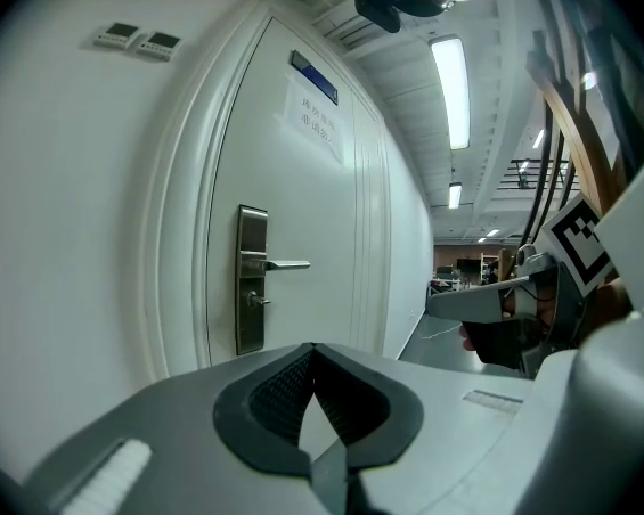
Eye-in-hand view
Operator: If I'm looking through this camera, how far away is point 435,170, in m? A rough figure will do.
Robot: 2.3 m.
Operator: What's the distance from my viewpoint to point 451,205, in m? A rough figure will do.
Robot: It's 2.7 m away.
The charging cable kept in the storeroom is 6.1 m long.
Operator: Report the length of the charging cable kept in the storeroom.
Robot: The charging cable is 6.1 m long.
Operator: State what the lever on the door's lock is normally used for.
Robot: It is normally pressed down to unlatch and open the door.
Operator: I'm trying to figure out how much farther back point 409,219 is than point 301,357. Any idea, in m? A rough figure will do.
Robot: Approximately 1.5 m.
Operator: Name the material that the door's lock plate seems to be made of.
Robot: Shiny metal
Operator: Determine the additional camera distance of point 382,291 over the spot near 253,302. In m, please. A rough figure will do.
Robot: Close to 0.6 m.
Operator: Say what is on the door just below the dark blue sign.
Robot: A sheet of paper with printed writing
